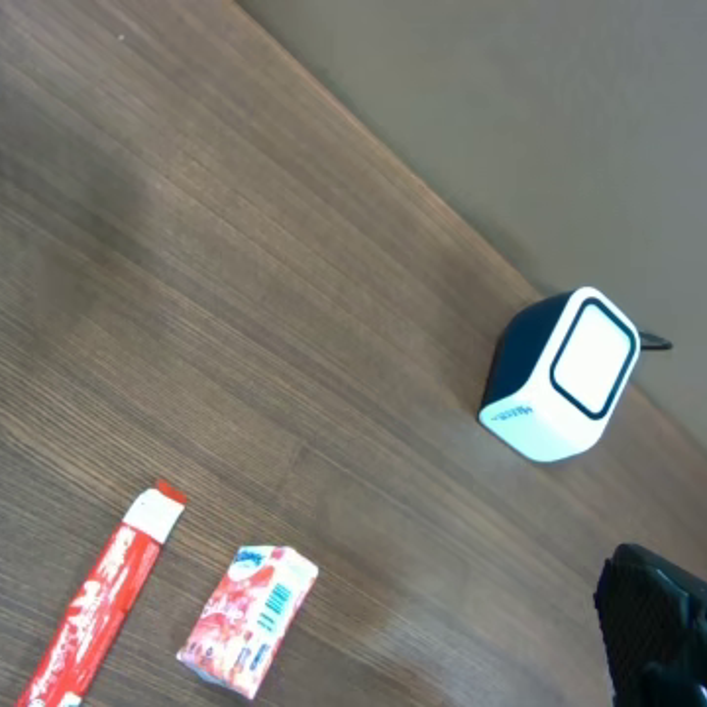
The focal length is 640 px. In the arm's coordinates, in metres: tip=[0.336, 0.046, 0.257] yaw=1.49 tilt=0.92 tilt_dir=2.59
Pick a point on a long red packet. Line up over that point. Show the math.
Long red packet: at (108, 592)
Where the gripper would land: (2, 571)
Gap right in the image ≈ 0.052 m
Gap up in the image ≈ -0.009 m
Image right, in the arm's axes = (cos(yaw), sin(yaw)) = (cos(1.49), sin(1.49)) = (0.081, 0.997)
Image up, in the arm's axes = (-sin(yaw), cos(yaw)) = (-0.997, 0.081)
Move = gap right * image right + gap up * image up = 0.052 * (0.081, 0.997) + (-0.009) * (-0.997, 0.081) = (0.013, 0.051) m
Goal = tip + move = (0.336, 0.046) + (0.013, 0.051) = (0.349, 0.097) m
Distance to move = sqrt(0.013^2 + 0.051^2) = 0.053 m
Lined up to begin with (within 0.02 m)? 0.053 >= 0.02, so no
